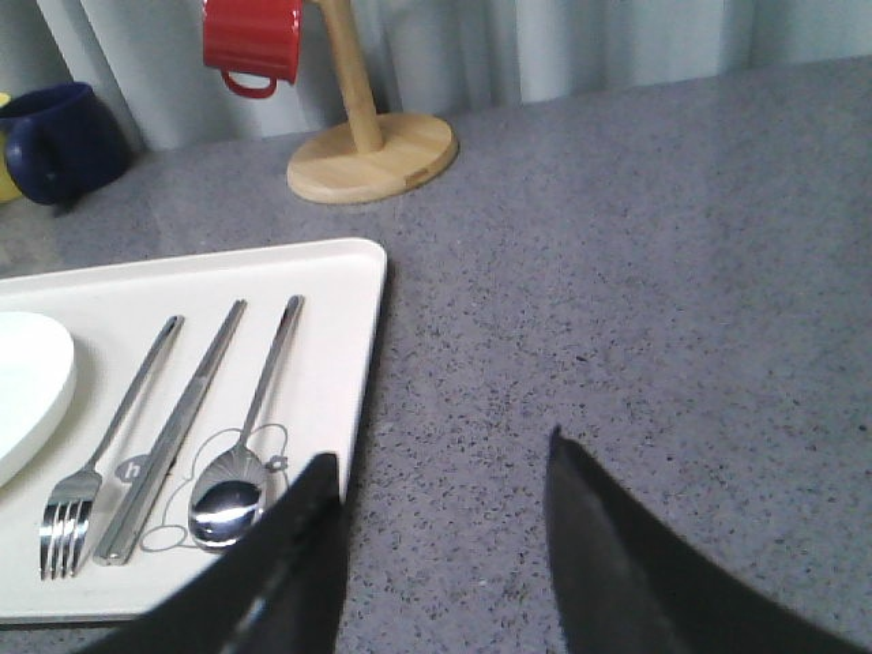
Quick one: lateral offset from the jaws to the fork at (102, 457)?
[1] right by 7.0 inches
[2] left by 7.0 inches
[2] left by 7.0 inches
Is the target, the tray at (334, 348), left or right of where the fingers are?
[1] right
[2] left
[2] left
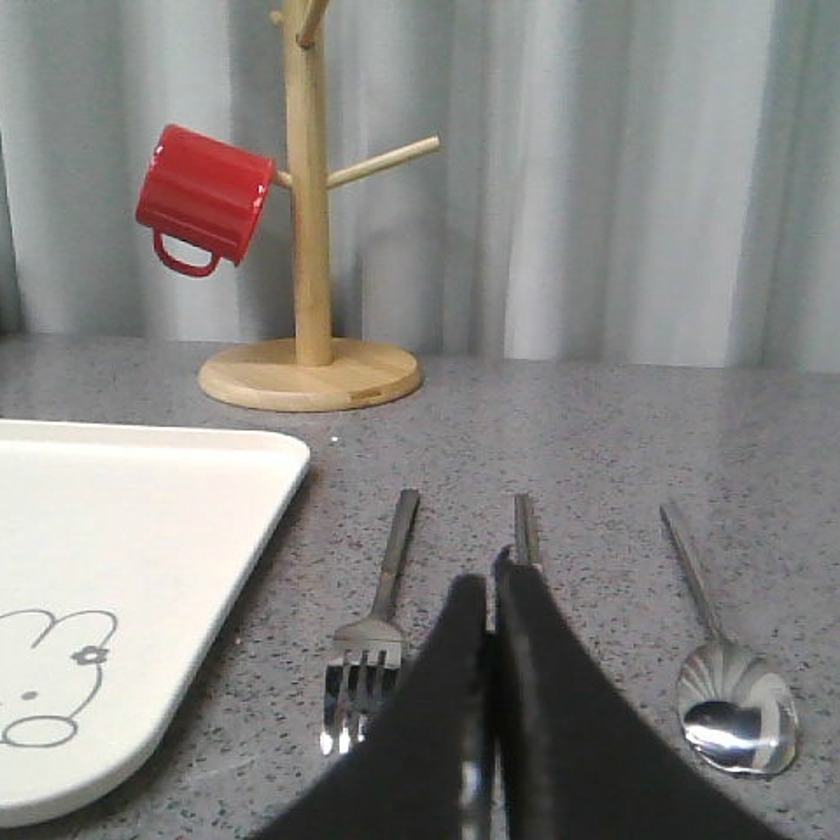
Quick one: lateral offset from the jaws to the chopsticks at (522, 527)?
right by 0.6 inches
Is the target, the spoon at (718, 662), left or right of where the fingers are?
[1] left
[2] right
[2] right
